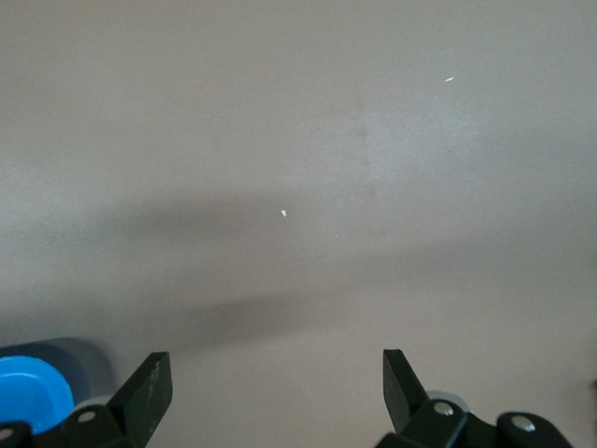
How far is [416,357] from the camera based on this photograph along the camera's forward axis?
0.305 meters

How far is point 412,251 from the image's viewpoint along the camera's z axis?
29.5 cm

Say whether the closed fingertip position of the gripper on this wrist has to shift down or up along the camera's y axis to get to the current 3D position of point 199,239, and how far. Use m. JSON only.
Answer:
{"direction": "up", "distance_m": 0.049}

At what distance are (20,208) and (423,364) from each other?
0.346m

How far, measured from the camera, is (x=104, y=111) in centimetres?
27.0

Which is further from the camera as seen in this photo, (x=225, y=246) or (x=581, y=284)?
(x=581, y=284)

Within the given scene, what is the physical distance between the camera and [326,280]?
293 millimetres

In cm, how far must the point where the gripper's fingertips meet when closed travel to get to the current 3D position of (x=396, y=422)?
5.9

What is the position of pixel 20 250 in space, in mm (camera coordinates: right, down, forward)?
(-217, 19, 277)

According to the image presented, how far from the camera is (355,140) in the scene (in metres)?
0.283

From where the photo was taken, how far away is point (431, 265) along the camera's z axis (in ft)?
0.975

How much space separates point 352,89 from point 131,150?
0.575 feet

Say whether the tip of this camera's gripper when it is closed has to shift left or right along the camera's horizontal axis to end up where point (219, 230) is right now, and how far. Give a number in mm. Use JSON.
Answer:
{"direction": "left", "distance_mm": 53}

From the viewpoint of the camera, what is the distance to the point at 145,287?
286 millimetres

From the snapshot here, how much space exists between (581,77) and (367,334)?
27.0cm

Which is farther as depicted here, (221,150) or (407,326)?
(407,326)

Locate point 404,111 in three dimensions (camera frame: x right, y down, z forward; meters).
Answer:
(0.081, -0.089, 0.282)

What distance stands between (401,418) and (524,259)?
241mm

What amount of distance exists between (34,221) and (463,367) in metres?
0.368

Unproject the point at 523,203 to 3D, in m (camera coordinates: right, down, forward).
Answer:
(0.185, -0.019, 0.296)

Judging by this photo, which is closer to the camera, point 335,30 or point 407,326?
point 335,30

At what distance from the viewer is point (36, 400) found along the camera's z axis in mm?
287

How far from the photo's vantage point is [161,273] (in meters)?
0.285

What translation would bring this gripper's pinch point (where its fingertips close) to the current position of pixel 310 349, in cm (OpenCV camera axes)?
(1.9, 4.3, 13.5)

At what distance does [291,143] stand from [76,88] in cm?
16.5
